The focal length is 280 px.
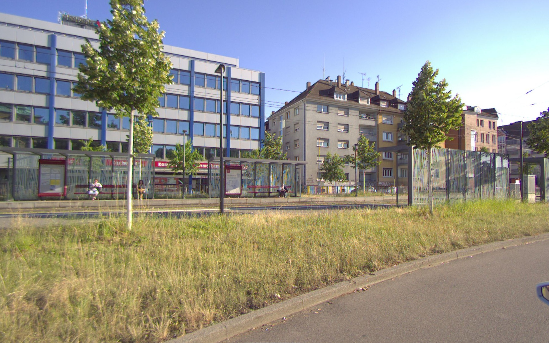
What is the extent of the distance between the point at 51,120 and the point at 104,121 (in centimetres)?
513

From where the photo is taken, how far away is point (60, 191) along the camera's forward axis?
16.5m

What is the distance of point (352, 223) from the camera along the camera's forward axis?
8113 mm

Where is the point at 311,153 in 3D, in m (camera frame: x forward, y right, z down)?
(46.43, 5.71, -3.22)

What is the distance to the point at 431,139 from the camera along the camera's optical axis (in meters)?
9.98

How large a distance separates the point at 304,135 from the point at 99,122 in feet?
94.0

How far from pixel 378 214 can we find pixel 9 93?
39875 millimetres

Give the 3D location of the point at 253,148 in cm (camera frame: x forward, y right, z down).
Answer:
(3821, -311, -330)

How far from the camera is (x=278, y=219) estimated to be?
8272 mm

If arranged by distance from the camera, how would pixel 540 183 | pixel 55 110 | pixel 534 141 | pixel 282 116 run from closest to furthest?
pixel 534 141
pixel 540 183
pixel 55 110
pixel 282 116

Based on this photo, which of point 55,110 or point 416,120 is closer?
point 416,120

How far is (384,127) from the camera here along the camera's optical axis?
53395 mm

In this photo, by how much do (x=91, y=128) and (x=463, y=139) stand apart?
221 feet

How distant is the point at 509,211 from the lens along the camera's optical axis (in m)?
11.3

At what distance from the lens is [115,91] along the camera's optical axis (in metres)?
5.81

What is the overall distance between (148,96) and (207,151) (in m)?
39.3

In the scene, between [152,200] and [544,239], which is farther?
[152,200]

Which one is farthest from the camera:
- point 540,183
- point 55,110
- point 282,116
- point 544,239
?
point 282,116

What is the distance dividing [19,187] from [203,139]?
2417cm

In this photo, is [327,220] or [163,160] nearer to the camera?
[327,220]

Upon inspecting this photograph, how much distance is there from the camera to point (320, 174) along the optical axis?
43.4 metres

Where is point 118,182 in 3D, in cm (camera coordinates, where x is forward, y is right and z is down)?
(1803, -1014, 55)

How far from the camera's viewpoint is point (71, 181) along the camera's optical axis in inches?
668
